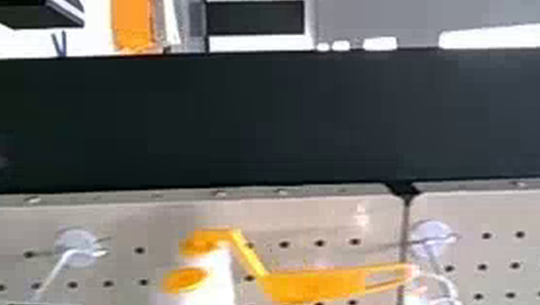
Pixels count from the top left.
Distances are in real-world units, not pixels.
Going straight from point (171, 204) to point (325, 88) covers 15.6 centimetres.
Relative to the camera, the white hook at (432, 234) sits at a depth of 34.3 centimetres.
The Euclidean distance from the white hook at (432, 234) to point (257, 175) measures 15.4 centimetres.
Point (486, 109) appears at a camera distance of 35.3 centimetres.
